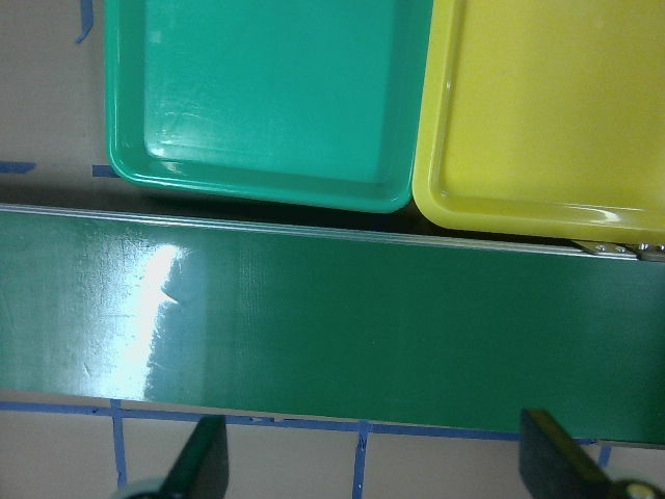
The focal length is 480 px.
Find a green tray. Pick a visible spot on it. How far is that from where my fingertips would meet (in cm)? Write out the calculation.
Where the fingertips would meet: pixel (370, 423), depth ≈ 16.0 cm
Green tray: pixel (275, 101), depth ≈ 39.3 cm
Forward = object depth - fingertip depth = 39.3 - 16.0 = 23.3 cm
Right of the fingertips ≈ -6.0 cm
Down from the fingertips ≈ -17.8 cm
Total distance = √(forward² + right² + down²) = √(23.3² + (-6.0)² + (-17.8)²) = 29.9 cm
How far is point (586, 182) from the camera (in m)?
0.40
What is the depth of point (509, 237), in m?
0.39
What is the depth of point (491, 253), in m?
0.35
